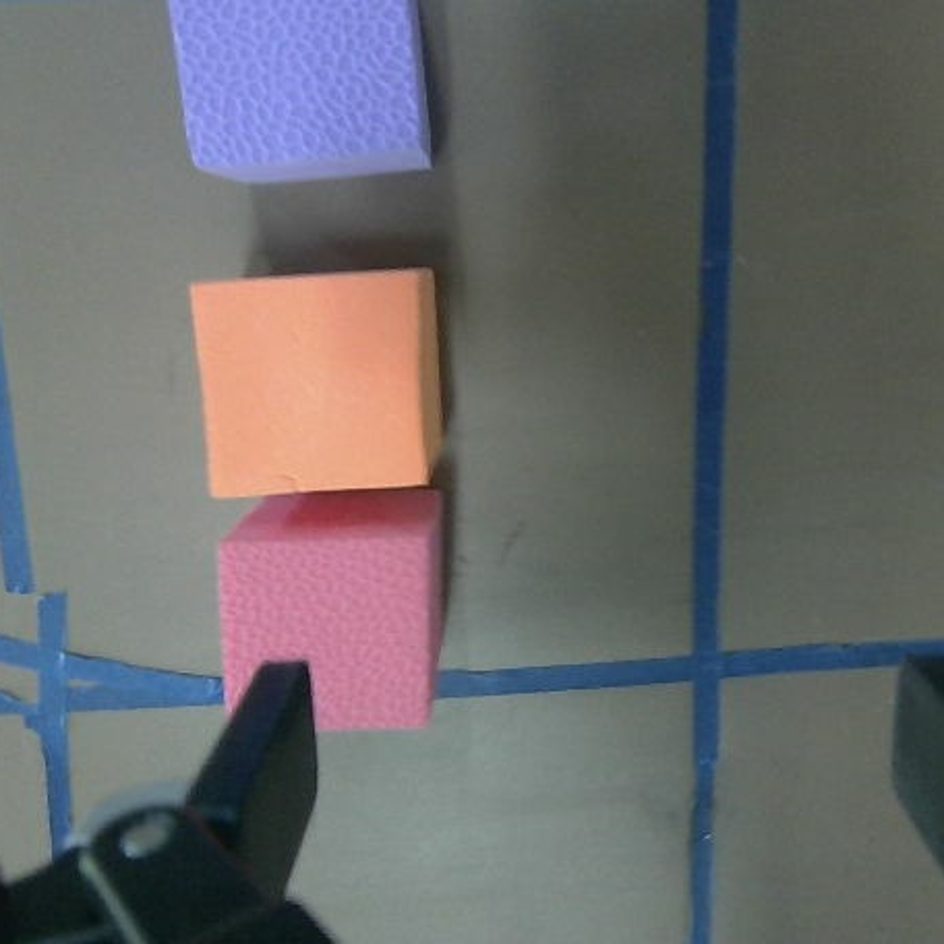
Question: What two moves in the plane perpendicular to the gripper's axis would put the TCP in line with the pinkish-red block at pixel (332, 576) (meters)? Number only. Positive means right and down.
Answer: -0.072, 0.024

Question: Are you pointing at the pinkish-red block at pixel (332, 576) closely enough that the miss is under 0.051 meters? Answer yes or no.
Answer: No.

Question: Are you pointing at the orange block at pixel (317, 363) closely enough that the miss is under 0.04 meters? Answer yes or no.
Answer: No.

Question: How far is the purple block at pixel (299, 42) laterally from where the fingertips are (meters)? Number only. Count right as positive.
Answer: -0.072

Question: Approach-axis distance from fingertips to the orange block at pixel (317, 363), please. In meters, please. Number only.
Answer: 0.112

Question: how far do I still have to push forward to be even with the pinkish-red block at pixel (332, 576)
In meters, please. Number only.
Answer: 0.116

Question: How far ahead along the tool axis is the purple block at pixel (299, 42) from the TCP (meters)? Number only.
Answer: 0.106

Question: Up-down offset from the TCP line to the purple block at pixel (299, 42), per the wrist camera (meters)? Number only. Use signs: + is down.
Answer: -0.119

